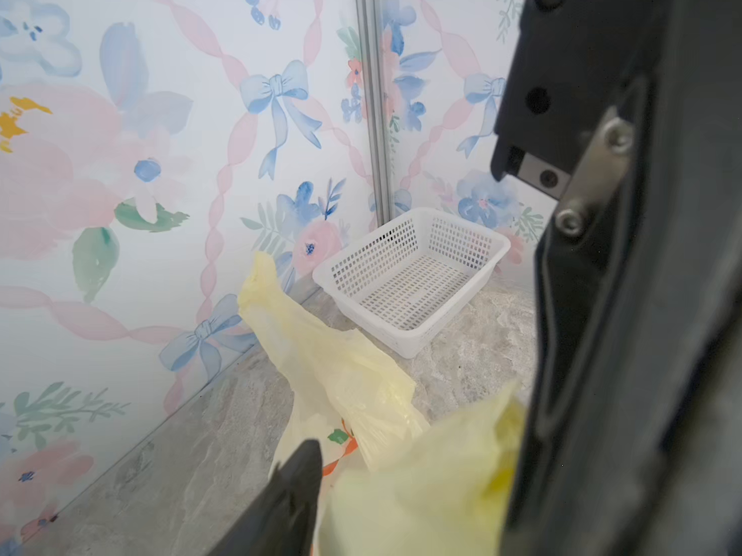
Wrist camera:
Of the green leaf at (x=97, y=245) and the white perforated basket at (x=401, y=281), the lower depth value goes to the green leaf.
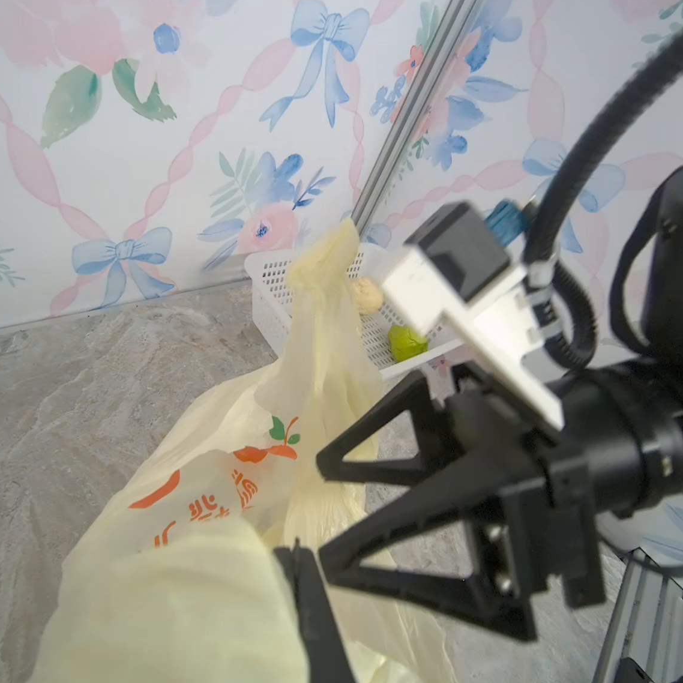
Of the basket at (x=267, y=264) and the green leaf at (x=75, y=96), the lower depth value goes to the green leaf.
